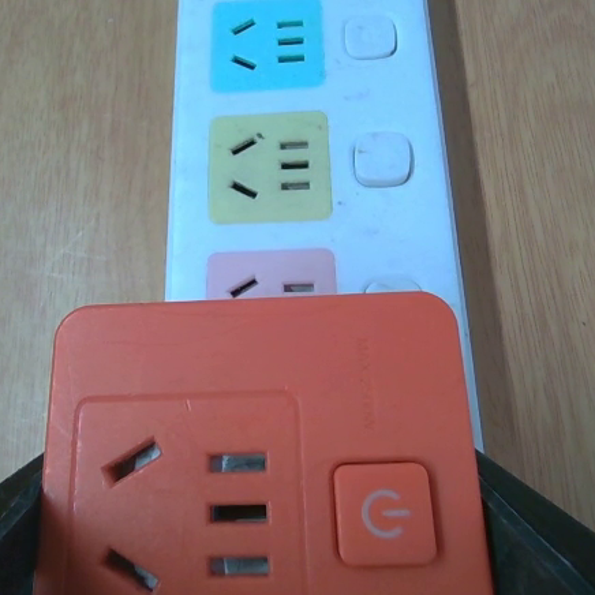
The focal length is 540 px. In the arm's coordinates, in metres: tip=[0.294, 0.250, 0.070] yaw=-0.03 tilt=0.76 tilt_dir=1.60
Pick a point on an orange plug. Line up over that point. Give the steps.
Orange plug: pixel (264, 456)
Spot straight below the gripper: (261, 472)
Error right in the image ~ 0.002 m
Error up in the image ~ 0.003 m
Image right, in the arm's axes = (cos(yaw), sin(yaw)) = (cos(-0.03), sin(-0.03)) = (1.000, -0.030)
Image up, in the arm's axes = (-sin(yaw), cos(yaw)) = (0.030, 1.000)
Move = error right * image right + error up * image up = 0.002 * (1.000, -0.030) + 0.003 * (0.030, 1.000) = (0.002, 0.003) m
Target = tip + move = (0.294, 0.250) + (0.002, 0.003) = (0.296, 0.253) m
Length of the move = sqrt(0.002**2 + 0.003**2) = 0.004 m
Lined up before the move (within 0.02 m)? 0.004 < 0.02, so yes
